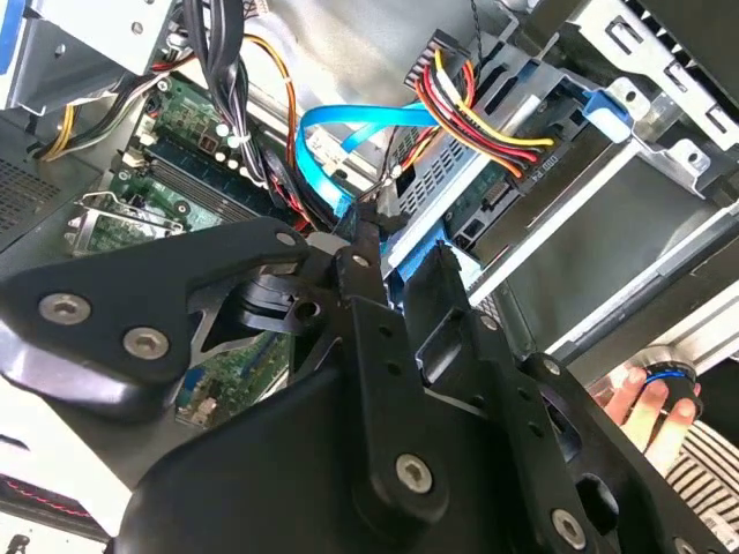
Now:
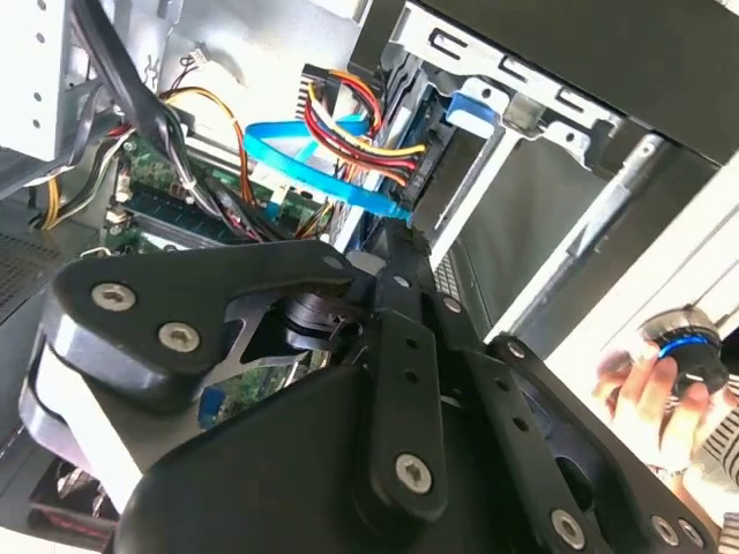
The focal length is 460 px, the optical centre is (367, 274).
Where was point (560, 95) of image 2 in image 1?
[710, 111]
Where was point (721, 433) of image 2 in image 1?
hidden
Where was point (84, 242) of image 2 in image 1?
[87, 183]
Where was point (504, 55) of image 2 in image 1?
[673, 60]
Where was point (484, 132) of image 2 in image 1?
[619, 135]
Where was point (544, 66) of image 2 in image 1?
[715, 78]
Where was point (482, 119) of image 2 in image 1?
[622, 121]
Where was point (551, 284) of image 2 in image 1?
[631, 301]
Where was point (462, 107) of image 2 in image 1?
[605, 106]
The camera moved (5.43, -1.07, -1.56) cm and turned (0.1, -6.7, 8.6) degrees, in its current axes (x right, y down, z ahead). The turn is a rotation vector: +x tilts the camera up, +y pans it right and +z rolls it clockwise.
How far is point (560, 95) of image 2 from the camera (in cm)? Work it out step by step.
Match in image 1: (710, 111)
Lens distortion: small
With the camera's turn undone = (710, 111) rotated by (-0.1, 6.7, -8.6) degrees = (769, 37)
Disparity in x = 769 - 560 = 209 px
Pixels from centre = 769 - 367 = 402 px
Depth = (focal length * move right - pixels from centre * move ahead) / disparity = (460 * 5.43 - 402 * (-1.56)) / 209 = (2497.8 - (-627.12)) / 209 = 3124.92 / 209 = 15.0 cm
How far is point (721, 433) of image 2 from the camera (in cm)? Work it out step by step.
Match in image 1: hidden, so can't triangulate
Estimated depth ~ 67.6 cm
